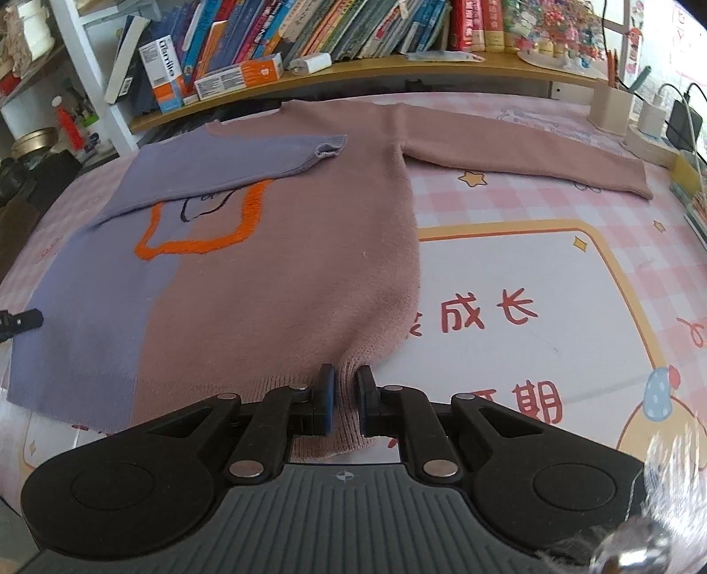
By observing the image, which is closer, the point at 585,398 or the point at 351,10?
the point at 585,398

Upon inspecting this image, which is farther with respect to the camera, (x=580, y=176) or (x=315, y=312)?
(x=580, y=176)

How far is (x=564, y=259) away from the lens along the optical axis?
0.640 ft

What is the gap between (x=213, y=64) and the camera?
0.443 metres

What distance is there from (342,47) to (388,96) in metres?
0.139

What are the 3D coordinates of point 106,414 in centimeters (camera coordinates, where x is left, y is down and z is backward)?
(15.9, 8.1, -17.0)

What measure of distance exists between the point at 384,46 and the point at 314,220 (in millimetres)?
408

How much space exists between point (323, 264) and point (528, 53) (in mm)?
536

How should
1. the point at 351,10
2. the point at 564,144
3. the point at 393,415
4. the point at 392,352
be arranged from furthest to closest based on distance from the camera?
the point at 351,10 → the point at 564,144 → the point at 392,352 → the point at 393,415

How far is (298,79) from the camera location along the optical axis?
0.424 metres

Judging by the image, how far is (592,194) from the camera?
0.231m

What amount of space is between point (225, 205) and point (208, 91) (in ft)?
1.061

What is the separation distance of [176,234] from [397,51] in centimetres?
46.2

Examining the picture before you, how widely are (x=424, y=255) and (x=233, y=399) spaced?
16.5cm

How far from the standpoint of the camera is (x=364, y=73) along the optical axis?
0.417m

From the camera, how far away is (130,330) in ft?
0.683

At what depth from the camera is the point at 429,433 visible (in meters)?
0.069

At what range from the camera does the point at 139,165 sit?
1.212ft

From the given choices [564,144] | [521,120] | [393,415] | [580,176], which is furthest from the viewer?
[521,120]

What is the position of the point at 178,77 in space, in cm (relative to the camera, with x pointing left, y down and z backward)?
(28.8, -38.3, -43.5)

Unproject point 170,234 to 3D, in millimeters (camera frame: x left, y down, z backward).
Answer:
(156, -55, -269)

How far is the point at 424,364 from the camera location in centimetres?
17.0
